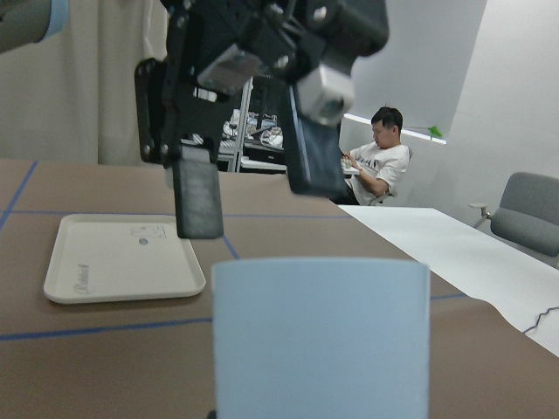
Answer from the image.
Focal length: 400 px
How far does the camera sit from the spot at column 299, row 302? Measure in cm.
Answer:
I'd say 10.5 cm.
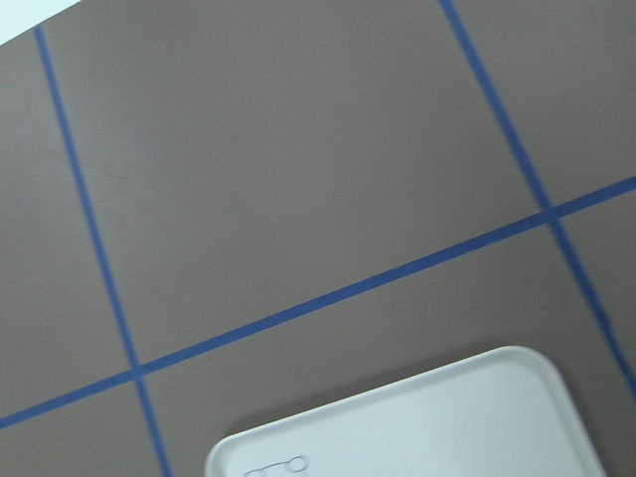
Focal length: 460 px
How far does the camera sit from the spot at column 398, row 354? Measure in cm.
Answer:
I'd say 38.1 cm.
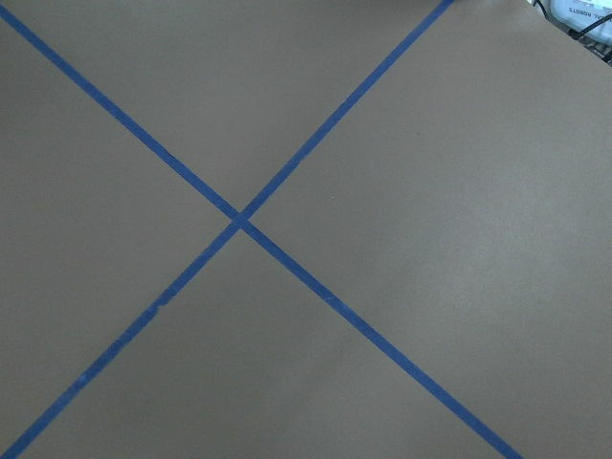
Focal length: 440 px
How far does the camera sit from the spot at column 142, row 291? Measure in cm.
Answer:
I'd say 38.5 cm.
